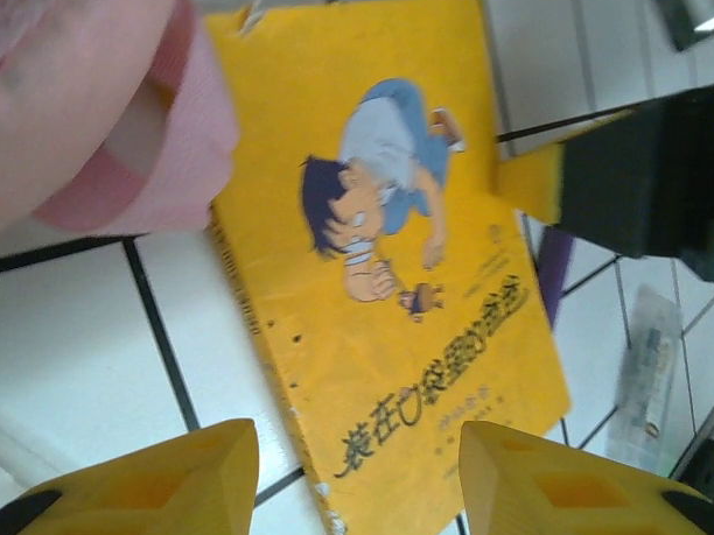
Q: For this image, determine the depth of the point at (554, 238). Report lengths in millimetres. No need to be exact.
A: 264 mm
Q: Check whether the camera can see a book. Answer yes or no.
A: yes
